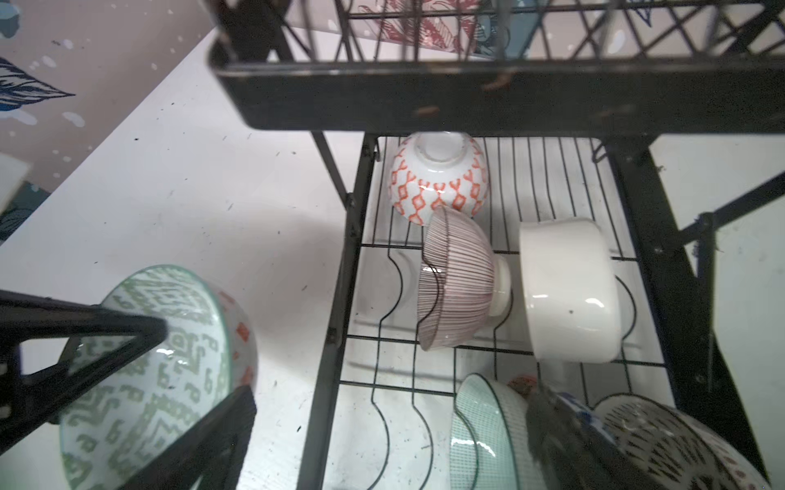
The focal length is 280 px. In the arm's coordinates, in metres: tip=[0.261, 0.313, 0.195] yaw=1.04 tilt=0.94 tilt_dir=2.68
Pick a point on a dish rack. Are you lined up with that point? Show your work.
Dish rack: at (565, 114)
Spot straight below the gripper: (405, 393)
Error right in the image: about 0.049 m
Error up in the image: about 0.059 m
Image right, in the arm's axes = (cos(yaw), sin(yaw)) = (cos(1.04), sin(1.04)) = (0.506, 0.862)
Image up, in the arm's axes = (-sin(yaw), cos(yaw)) = (-0.862, 0.506)
Move = error right * image right + error up * image up = 0.049 * (0.506, 0.862) + 0.059 * (-0.862, 0.506) = (-0.026, 0.072) m
Goal = tip + move = (0.261, 0.313) + (-0.026, 0.072) = (0.235, 0.385) m
Distance to move = sqrt((-0.026)^2 + 0.072^2) = 0.077 m
Lined up (within 0.02 m)? 0.077 >= 0.02, so no
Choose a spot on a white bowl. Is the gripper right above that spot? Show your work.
White bowl: at (440, 167)
Spot straight below the gripper: (405, 393)
Error right in the image: about 0.040 m
Error up in the image: about 0.180 m
Image right, in the arm's axes = (cos(yaw), sin(yaw)) = (cos(1.04), sin(1.04)) = (0.506, 0.862)
Image up, in the arm's axes = (-sin(yaw), cos(yaw)) = (-0.862, 0.506)
Move = error right * image right + error up * image up = 0.040 * (0.506, 0.862) + 0.180 * (-0.862, 0.506) = (-0.135, 0.126) m
Goal = tip + move = (0.261, 0.313) + (-0.135, 0.126) = (0.126, 0.439) m
Distance to move = sqrt((-0.135)^2 + 0.126^2) = 0.185 m
Lined up (within 0.02 m)? 0.185 >= 0.02, so no
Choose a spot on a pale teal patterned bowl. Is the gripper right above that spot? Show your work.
Pale teal patterned bowl: at (132, 415)
Spot straight below the gripper: (405, 393)
Error right in the image: about -0.169 m
Error up in the image: about -0.010 m
Image right, in the arm's axes = (cos(yaw), sin(yaw)) = (cos(1.04), sin(1.04)) = (0.506, 0.862)
Image up, in the arm's axes = (-sin(yaw), cos(yaw)) = (-0.862, 0.506)
Move = error right * image right + error up * image up = -0.169 * (0.506, 0.862) + (-0.010) * (-0.862, 0.506) = (-0.077, -0.151) m
Goal = tip + move = (0.261, 0.313) + (-0.077, -0.151) = (0.184, 0.162) m
Distance to move = sqrt((-0.077)^2 + (-0.151)^2) = 0.169 m
Lined up (within 0.02 m)? 0.169 >= 0.02, so no
